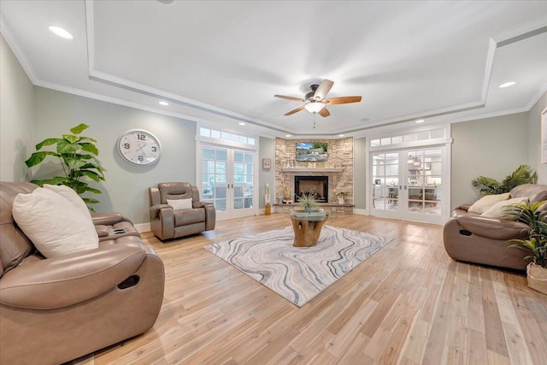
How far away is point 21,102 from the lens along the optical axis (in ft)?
8.18

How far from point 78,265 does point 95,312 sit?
31cm

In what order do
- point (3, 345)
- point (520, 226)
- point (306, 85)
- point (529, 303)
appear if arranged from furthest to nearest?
point (306, 85)
point (520, 226)
point (529, 303)
point (3, 345)

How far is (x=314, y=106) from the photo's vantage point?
10.4 ft

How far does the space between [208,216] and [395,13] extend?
367 cm

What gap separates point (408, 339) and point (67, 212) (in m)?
2.51

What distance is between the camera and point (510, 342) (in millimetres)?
1351

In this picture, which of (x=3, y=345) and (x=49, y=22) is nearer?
(x=3, y=345)

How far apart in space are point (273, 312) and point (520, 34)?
3.46 meters

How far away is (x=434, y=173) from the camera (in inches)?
189

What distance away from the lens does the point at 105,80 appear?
2.94 meters

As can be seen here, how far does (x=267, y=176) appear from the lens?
6.21m

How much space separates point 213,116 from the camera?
14.7 ft

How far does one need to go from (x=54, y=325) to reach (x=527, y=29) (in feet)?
13.9

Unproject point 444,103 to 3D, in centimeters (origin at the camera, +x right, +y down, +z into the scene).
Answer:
(327, -152, 384)

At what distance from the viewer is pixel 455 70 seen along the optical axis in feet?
8.88

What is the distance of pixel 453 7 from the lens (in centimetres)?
172

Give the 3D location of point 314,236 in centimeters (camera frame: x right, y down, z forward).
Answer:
(65, 85, 316)

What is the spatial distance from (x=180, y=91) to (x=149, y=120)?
3.60 ft

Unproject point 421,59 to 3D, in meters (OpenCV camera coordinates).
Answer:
(1.83, -1.52, 2.48)

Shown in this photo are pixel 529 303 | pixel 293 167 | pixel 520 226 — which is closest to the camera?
pixel 529 303

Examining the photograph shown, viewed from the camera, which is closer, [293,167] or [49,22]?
[49,22]

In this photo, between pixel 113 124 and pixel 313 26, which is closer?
pixel 313 26
